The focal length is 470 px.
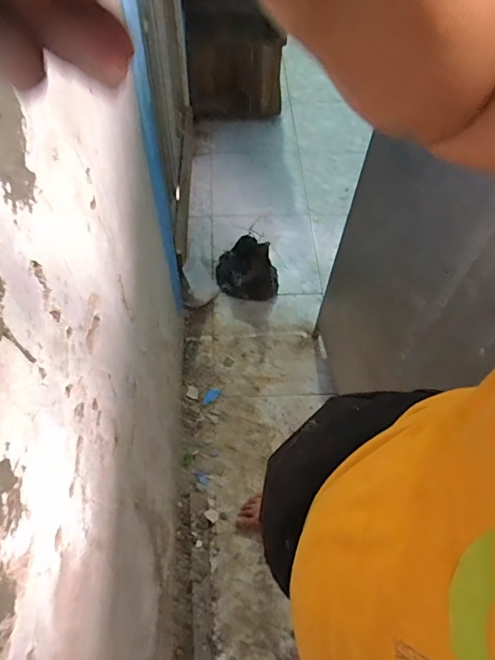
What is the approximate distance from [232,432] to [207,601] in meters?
0.444

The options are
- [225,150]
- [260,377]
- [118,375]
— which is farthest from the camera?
[225,150]

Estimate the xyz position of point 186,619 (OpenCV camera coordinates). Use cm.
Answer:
(-14.9, 71.0, 115.6)

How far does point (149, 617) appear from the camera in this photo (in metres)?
0.880

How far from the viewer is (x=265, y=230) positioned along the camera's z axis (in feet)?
6.134

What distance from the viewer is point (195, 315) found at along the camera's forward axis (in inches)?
63.25

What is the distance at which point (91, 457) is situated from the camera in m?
0.524

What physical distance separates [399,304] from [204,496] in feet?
2.504

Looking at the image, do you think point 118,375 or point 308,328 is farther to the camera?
point 308,328

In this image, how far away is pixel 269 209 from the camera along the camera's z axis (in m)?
1.962

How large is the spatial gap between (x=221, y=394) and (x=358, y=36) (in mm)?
1333

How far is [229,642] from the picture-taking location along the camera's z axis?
3.771ft

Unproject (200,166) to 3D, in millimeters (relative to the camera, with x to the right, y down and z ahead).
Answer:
(-205, -713, 2056)

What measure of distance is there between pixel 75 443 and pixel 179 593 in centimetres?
88.7

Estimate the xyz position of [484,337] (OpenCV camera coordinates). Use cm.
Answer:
(34.3, 1.0, 68.2)

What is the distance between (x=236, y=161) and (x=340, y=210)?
485 millimetres

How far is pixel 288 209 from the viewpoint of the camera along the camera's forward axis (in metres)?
1.961

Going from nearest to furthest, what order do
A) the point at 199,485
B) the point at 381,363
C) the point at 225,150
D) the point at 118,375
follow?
the point at 118,375 → the point at 381,363 → the point at 199,485 → the point at 225,150

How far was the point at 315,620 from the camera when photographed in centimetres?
37.0

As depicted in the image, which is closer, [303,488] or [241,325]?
[303,488]

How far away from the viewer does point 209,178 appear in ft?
6.622

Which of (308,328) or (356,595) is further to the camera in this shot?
(308,328)

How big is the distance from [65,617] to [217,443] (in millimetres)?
970
